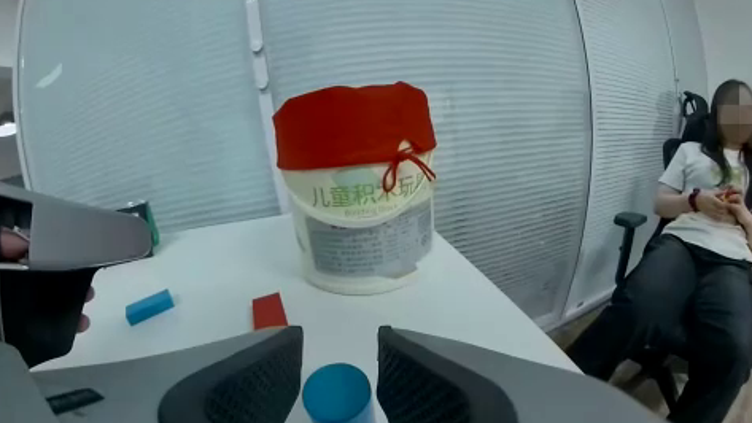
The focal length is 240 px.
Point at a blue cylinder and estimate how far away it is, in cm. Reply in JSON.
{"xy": [344, 420], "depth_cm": 6.8}
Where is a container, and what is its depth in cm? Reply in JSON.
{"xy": [353, 220], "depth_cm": 20.7}
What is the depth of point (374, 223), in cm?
20.6
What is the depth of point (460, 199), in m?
0.633
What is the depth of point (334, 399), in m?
0.076
